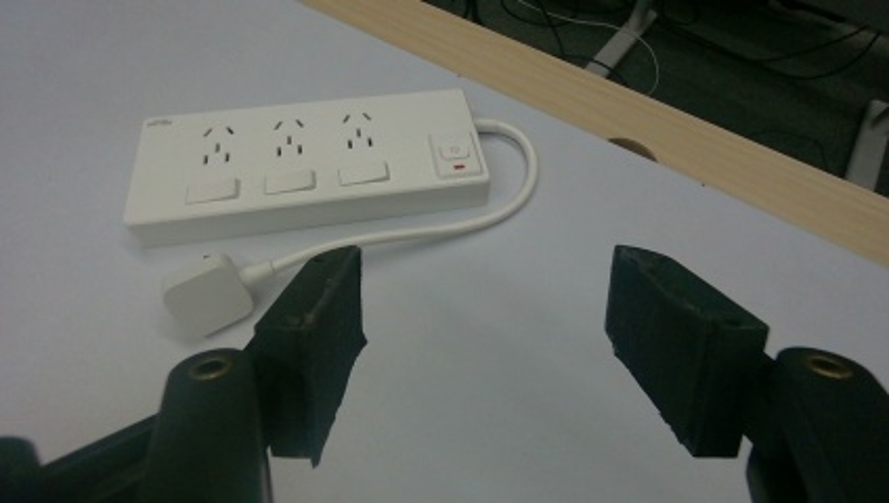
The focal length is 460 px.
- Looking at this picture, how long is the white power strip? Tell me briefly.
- Estimated 210 mm.
